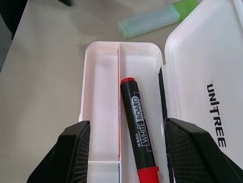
how much farther is the spot at (219, 20) compared to the spot at (74, 145)
Use centimetres. 10.5
how much farther is the spot at (152, 98) compared to the red marker at (141, 140)
Use centimetres. 3.6
how much farther is the spot at (5, 177) compared to the spot at (178, 145)
Use centimetres. 9.7
how much farther is the spot at (166, 12) compared to the spot at (9, 172)
Use centimetres. 10.0
Between the spot at (74, 145) and the red marker at (141, 140), what's the distance (centimetres)? 13.0
Kindly provide the distance between the spot at (219, 20) and the spot at (178, 145). Use centimetres. 12.9
